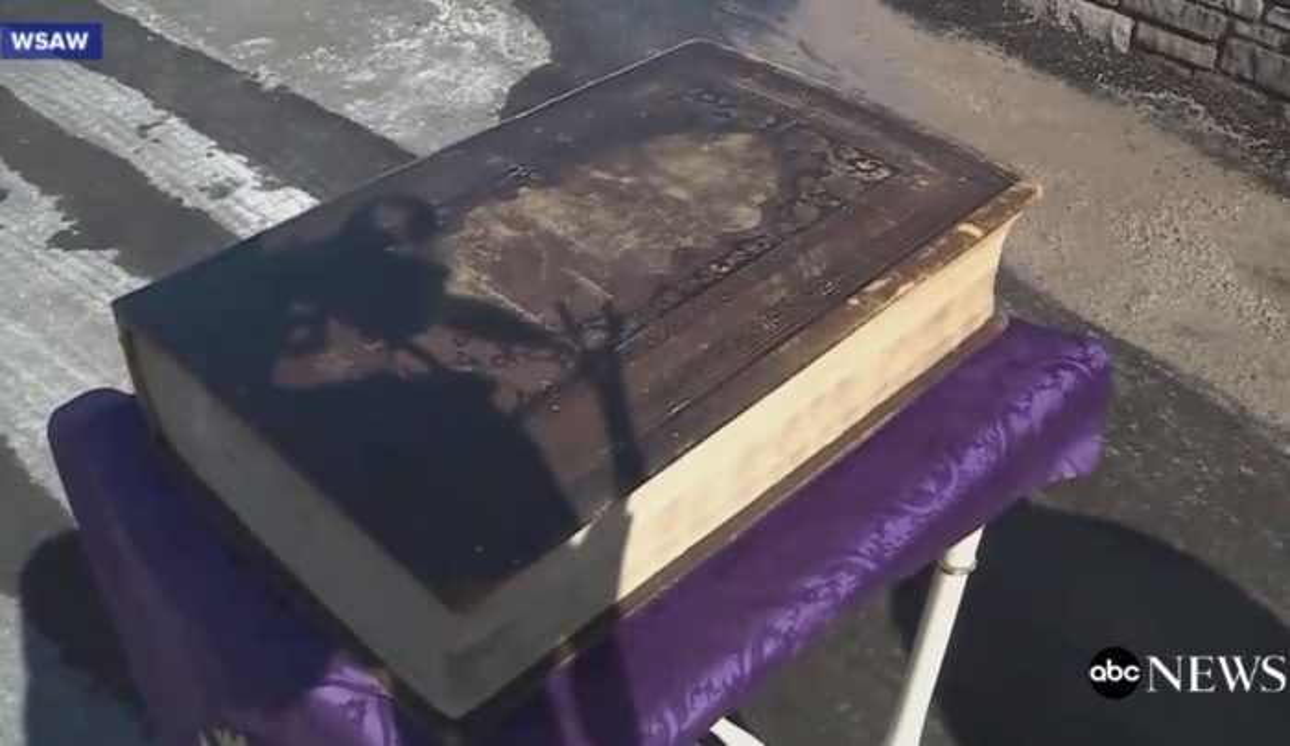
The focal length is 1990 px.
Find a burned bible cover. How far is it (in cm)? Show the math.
Location: (564, 352)
Endpoints: (218, 492), (1014, 175)
Size in pixels = √((1014 − 218)² + (492 − 175)²) = 857 px
Physical size ≈ 30.0 cm
Depth = focal length × physical size ÷ size in pixels = 1990 × 30.0 ÷ 857 = 69.7 cm
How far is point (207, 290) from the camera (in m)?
0.710
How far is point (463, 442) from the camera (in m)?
0.653
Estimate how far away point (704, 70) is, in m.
0.839
